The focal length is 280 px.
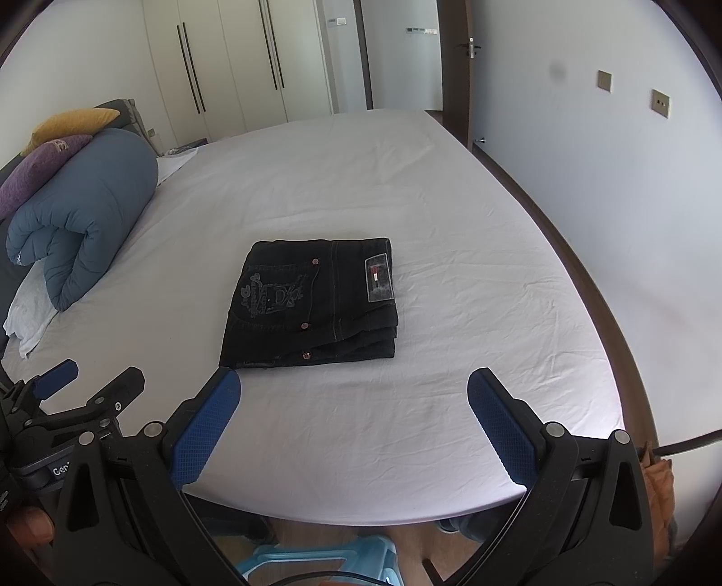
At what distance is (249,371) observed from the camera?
0.32 meters

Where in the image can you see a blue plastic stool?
(374, 557)
